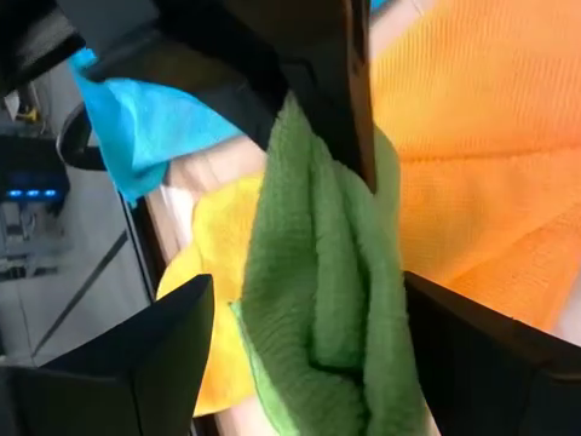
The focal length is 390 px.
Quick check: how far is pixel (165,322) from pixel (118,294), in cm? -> 263.9 centimetres
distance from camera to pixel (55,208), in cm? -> 312.8 centimetres
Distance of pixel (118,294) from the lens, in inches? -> 95.7 inches
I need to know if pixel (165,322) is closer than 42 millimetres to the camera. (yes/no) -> No
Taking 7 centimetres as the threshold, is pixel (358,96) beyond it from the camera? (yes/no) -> Yes
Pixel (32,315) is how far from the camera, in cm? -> 391.1 centimetres
